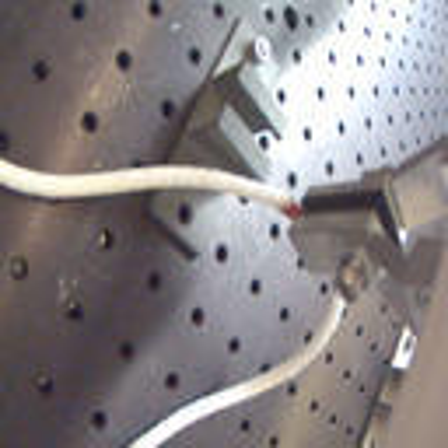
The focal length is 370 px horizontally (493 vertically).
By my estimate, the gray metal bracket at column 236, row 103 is 15.2 centimeters from the camera.
